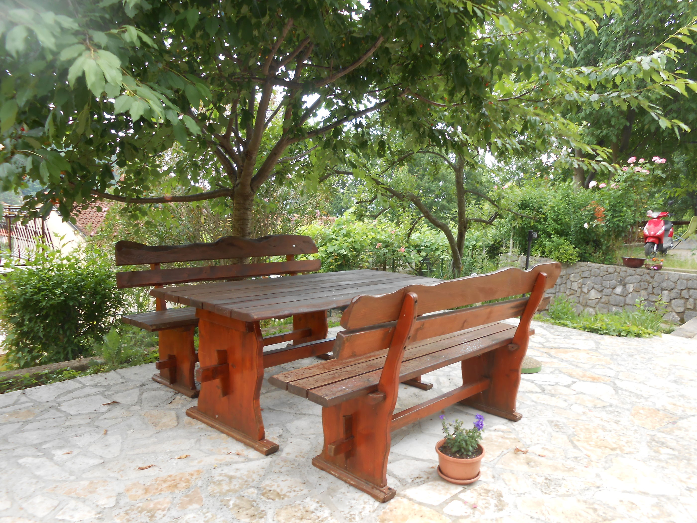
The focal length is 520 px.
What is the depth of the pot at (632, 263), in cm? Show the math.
Edge pixels: (621, 258), (645, 260)
Actual size ≈ 33.6 cm
Size in the image = √((645 − 621)² + (260 − 258)²) = 24 px
Distance from the camera = focal length × actual size / size in the image = 520 × 33.6 / 24 = 728.0 cm
